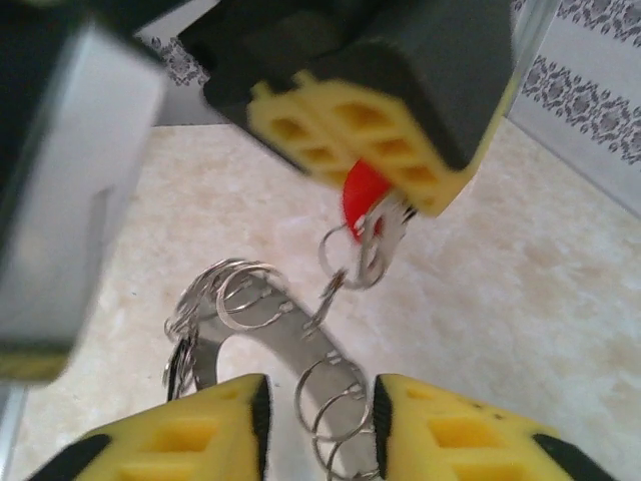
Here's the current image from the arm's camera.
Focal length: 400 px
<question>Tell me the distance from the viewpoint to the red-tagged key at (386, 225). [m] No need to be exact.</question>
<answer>Roughly 0.10 m.</answer>
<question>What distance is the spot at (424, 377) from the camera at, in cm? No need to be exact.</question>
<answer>It's roughly 32 cm from the lens.</answer>
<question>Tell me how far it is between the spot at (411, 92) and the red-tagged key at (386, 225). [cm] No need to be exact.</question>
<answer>It's about 4 cm.</answer>
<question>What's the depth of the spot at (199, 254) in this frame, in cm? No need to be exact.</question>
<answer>Looks like 40 cm.</answer>
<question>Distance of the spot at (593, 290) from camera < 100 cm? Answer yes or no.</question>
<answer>yes</answer>
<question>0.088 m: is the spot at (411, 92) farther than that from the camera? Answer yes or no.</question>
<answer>no</answer>
